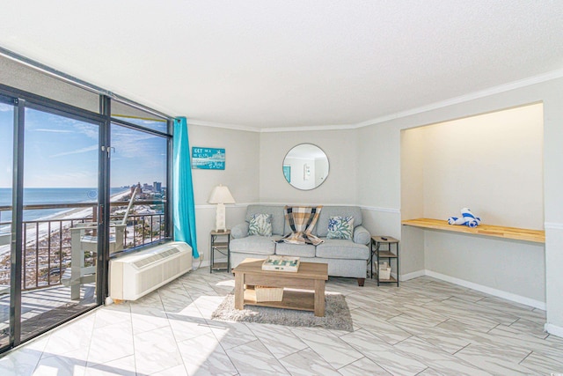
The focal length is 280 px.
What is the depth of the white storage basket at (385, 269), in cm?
377.9
